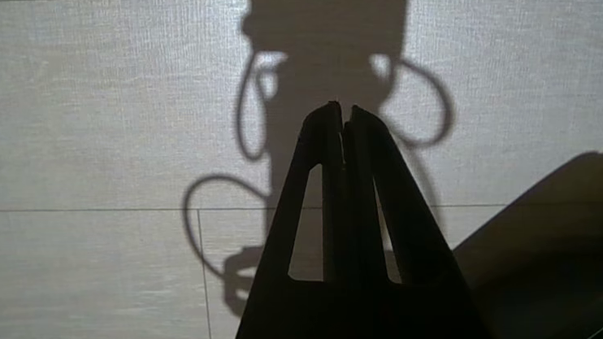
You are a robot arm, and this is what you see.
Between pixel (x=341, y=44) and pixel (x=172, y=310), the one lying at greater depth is pixel (x=172, y=310).
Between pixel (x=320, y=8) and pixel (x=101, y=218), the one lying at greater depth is pixel (x=101, y=218).
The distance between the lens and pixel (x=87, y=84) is 46 centimeters.
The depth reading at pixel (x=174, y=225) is 51 centimeters.
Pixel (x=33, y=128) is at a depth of 48 centimeters.
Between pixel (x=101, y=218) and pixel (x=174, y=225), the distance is 7 centimeters.
